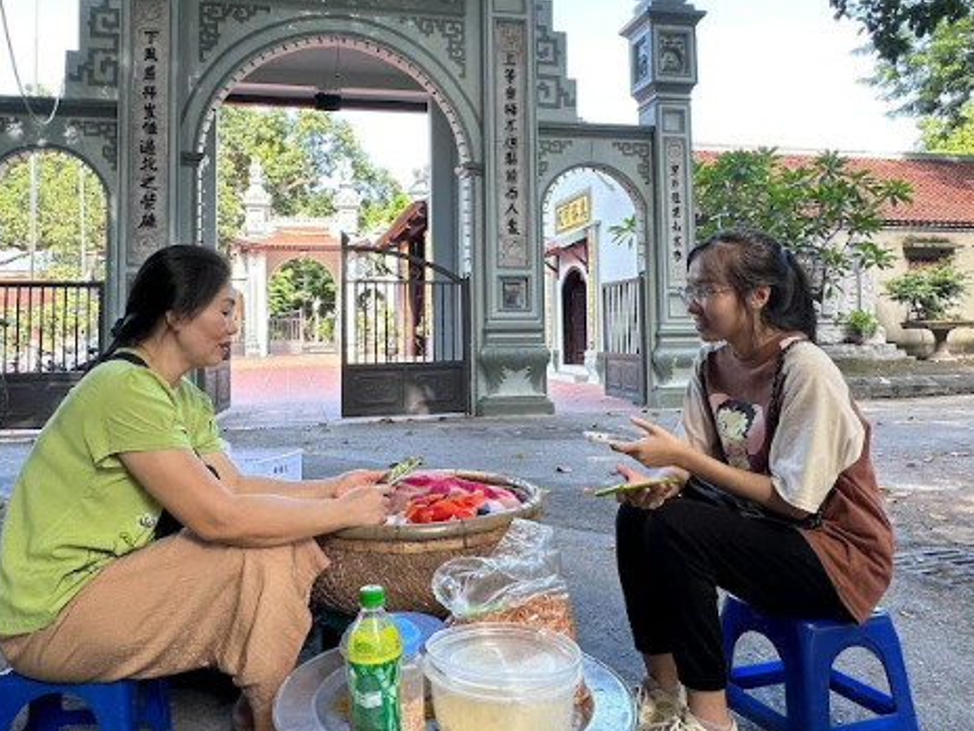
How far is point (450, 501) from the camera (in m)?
2.164
